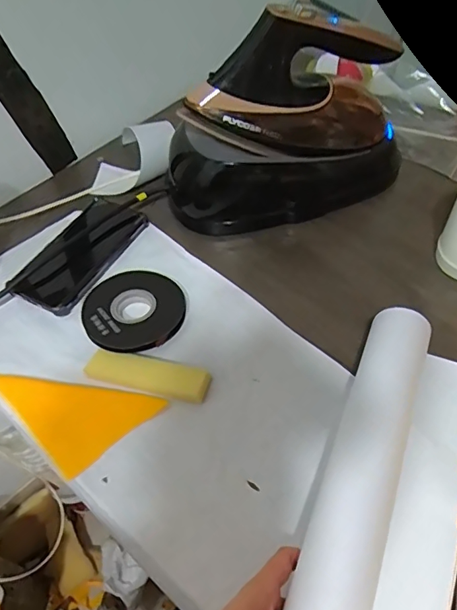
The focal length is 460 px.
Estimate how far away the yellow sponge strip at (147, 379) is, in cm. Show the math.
Opposite edges: (87, 362), (208, 390)
Actual size parallel to the image plane ~ 12.3 cm
Size in the image = sqrt((208 - 87)**2 + (390 - 362)**2) = 124 px
Distance = focal length * actual size / size in the image = 460 * 12.3 / 124 = 45.6 cm
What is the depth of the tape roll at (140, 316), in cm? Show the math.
Opposite edges: (80, 311), (186, 311)
Actual size parallel to the image plane ~ 11.4 cm
Size in the image = 186 - 80 = 106 px
Distance = focal length * actual size / size in the image = 460 * 11.4 / 106 = 49.5 cm
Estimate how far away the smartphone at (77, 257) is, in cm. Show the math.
Opposite edges: (125, 205), (35, 305)
Actual size parallel to the image plane ~ 15.8 cm
Size in the image = sqrt((125 - 35)**2 + (305 - 205)**2) = 135 px
Distance = focal length * actual size / size in the image = 460 * 15.8 / 135 = 53.8 cm
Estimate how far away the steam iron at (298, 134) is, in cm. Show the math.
Opposite edges: (168, 154), (400, 154)
Actual size parallel to the image plane ~ 26.7 cm
Size in the image = 400 - 168 = 232 px
Distance = focal length * actual size / size in the image = 460 * 26.7 / 232 = 52.9 cm
